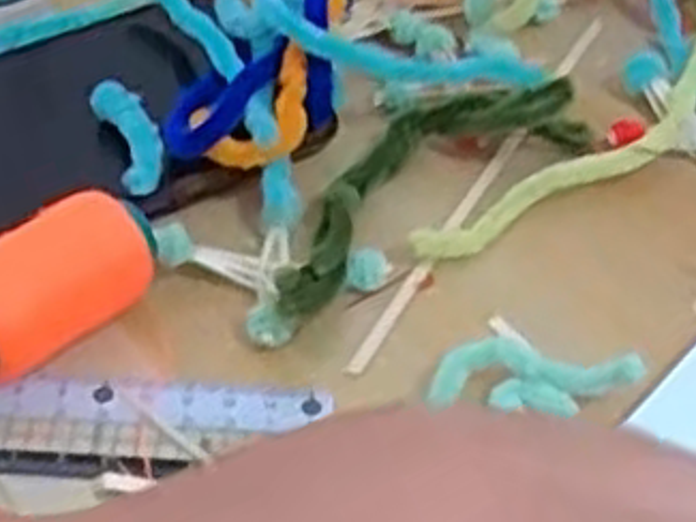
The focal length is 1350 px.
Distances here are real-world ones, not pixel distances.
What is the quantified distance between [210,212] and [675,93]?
5.72 inches

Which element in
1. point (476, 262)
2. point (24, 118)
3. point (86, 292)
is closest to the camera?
point (86, 292)

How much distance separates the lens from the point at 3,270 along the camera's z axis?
322 mm

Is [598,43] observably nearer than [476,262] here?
No

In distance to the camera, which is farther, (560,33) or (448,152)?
(560,33)

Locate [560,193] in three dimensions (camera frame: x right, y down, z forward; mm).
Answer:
(60, -19, 379)

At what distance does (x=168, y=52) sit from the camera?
433 millimetres

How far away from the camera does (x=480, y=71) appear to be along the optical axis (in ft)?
1.30

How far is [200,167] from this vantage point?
36.9 cm

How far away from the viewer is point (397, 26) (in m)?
0.43

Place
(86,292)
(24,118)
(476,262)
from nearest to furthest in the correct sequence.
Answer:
(86,292) < (476,262) < (24,118)

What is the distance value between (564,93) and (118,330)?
13.9 cm

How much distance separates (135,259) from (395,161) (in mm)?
92

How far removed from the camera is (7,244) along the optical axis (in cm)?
32.3

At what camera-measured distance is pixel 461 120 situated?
38.5 centimetres

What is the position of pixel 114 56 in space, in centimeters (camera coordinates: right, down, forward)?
(-7.3, -6.4, 42.7)

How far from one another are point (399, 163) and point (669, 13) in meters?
0.12

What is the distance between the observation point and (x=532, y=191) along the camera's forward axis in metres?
0.38

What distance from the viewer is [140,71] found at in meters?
0.44

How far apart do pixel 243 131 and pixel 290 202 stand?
0.02 metres

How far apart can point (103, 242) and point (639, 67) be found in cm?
18.1

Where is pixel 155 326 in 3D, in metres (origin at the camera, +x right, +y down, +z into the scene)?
(-0.051, 0.017, 0.362)

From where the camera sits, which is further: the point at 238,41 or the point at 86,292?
the point at 238,41
